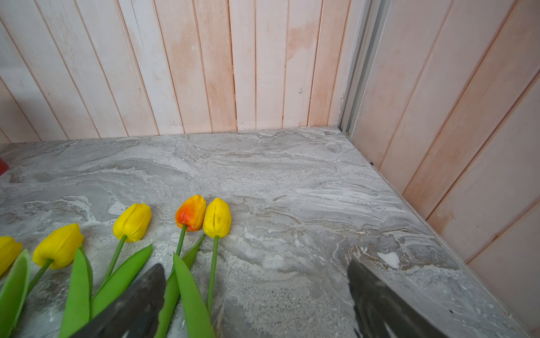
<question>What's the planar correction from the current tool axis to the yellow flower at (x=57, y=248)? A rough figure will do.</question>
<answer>left by 22 cm / down by 8 cm</answer>
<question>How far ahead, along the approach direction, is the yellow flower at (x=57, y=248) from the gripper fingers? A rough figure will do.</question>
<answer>about 8 cm</answer>
